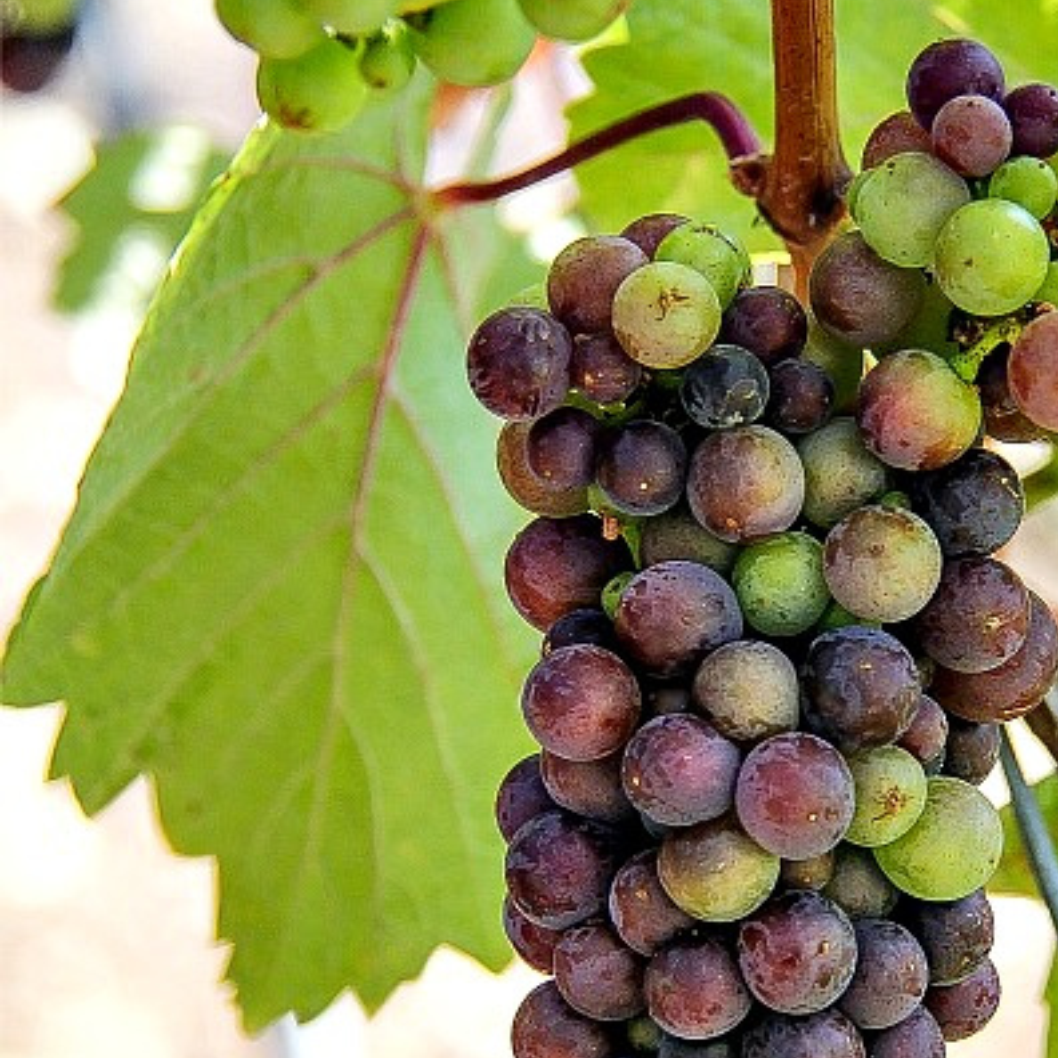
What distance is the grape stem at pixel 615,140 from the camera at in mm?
432

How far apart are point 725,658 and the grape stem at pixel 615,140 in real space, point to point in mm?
104

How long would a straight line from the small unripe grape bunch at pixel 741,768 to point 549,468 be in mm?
41

